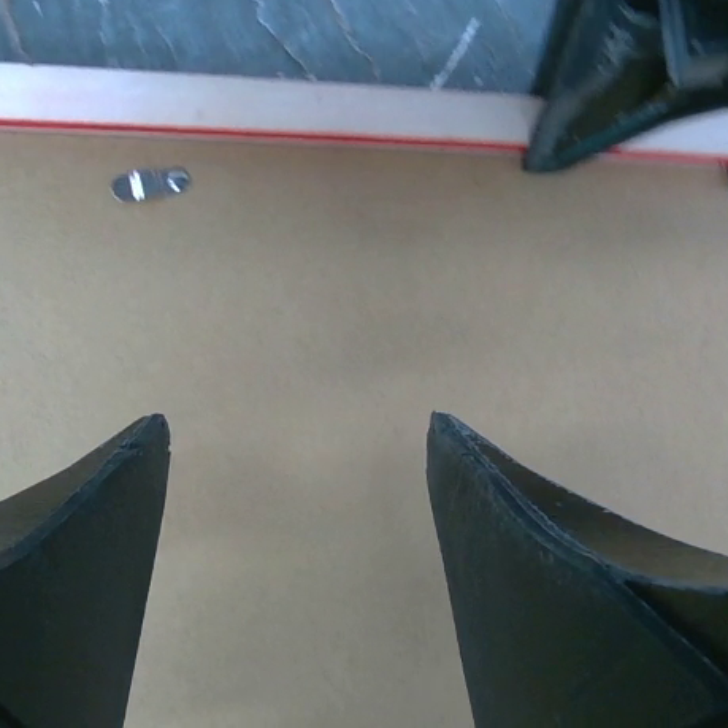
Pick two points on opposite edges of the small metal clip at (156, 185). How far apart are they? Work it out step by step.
Real span ~ 2.3 cm
Edge pixels: (111, 185), (189, 185)
Span in the image = 189 - 111 = 78 px
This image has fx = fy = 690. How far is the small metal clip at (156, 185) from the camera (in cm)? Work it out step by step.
Depth = focal length * real span / span in the image = 690 * 2.3 / 78 = 20.3 cm
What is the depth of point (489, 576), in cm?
10.1
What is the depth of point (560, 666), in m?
0.073
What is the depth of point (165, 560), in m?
0.201
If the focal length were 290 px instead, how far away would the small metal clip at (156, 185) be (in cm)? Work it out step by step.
Depth = focal length * real span / span in the image = 290 * 2.3 / 78 = 8.6 cm
